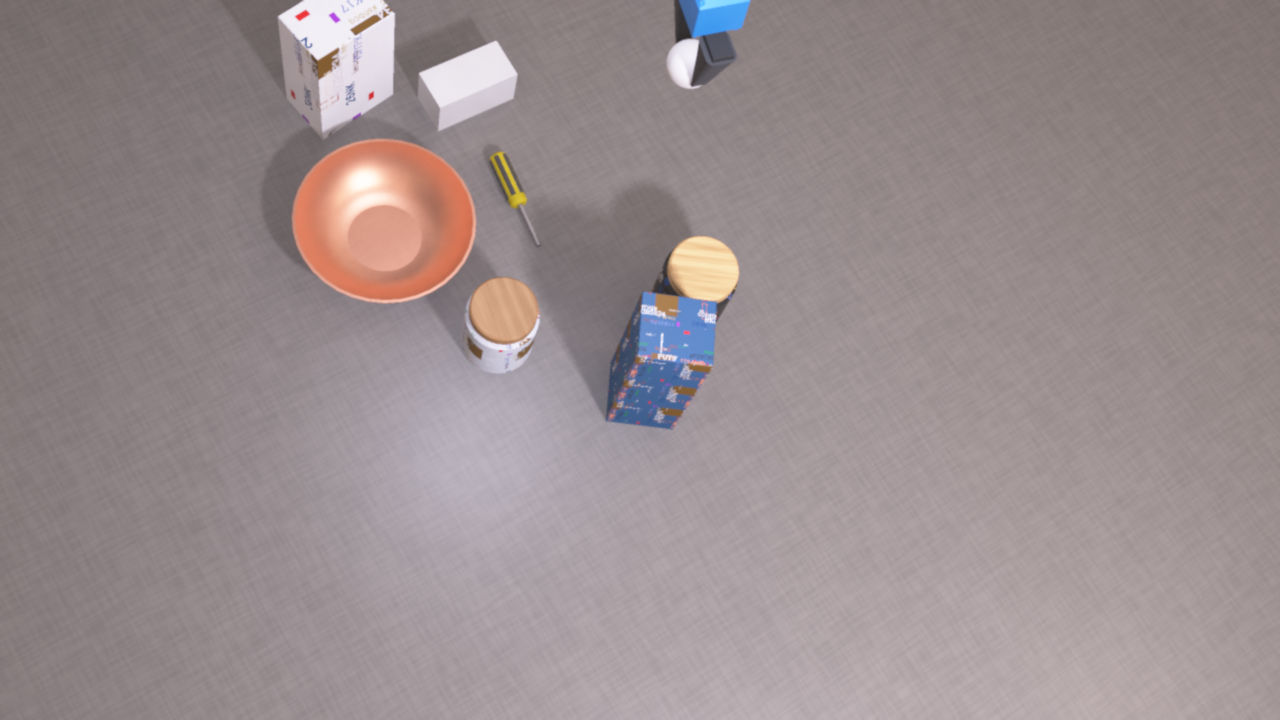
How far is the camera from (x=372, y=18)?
1.423 meters

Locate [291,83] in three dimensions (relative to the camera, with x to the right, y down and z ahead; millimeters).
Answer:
(-371, -294, 1507)

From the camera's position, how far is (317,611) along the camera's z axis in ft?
4.499

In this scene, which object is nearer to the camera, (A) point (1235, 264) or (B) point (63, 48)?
(B) point (63, 48)

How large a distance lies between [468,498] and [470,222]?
29.1cm

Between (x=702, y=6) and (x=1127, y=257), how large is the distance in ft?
2.554

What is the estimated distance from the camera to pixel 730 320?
1555 millimetres

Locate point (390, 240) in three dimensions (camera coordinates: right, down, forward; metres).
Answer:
(-0.267, -0.128, 1.513)

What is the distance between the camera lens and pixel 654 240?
1.572 metres

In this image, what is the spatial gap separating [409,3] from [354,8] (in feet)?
0.680

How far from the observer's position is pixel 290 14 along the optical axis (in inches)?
55.47

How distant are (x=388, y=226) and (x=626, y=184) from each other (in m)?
0.270

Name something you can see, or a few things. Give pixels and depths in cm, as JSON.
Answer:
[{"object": "box", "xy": [337, 59], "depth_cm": 142.3}, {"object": "screwdriver", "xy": [512, 189], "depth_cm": 154.0}]

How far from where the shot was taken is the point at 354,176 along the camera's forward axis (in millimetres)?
1514

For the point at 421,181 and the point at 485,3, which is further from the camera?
the point at 485,3

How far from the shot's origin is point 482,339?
1.413m

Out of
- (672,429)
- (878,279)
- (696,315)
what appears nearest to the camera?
(696,315)

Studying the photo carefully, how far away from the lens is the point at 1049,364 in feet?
5.265
